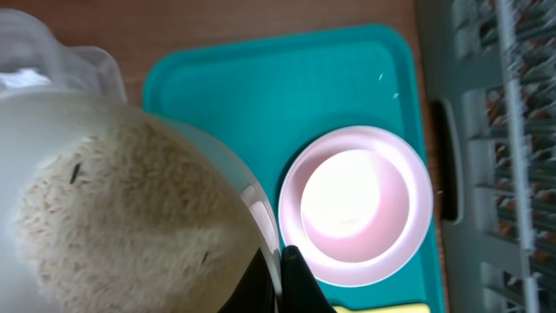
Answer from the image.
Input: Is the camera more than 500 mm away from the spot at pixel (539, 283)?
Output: nope
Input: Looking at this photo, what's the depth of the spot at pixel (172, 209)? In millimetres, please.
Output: Approximately 124 mm.
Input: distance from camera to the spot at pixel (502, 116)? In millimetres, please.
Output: It's about 256 mm away.
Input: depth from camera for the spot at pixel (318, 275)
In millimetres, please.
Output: It's 320 mm away.
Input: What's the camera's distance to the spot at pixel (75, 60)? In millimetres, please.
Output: 273 mm or so.
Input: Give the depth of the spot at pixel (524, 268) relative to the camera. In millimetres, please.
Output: The camera is 264 mm from the spot at pixel (524, 268).
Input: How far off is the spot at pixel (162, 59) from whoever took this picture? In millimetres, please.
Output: Roughly 290 mm.
